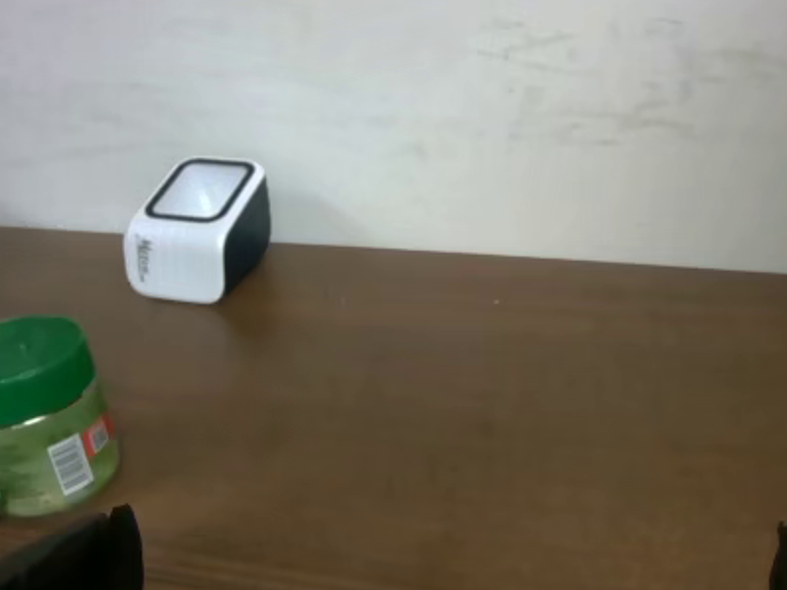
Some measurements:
### would sliding the green lid at column 14, row 371 to the right take it further from the gripper?
1. Yes 2. No
2

### gripper close to the printed barcode at column 66, row 452: should it move right or left to back off?
1. left 2. right
2

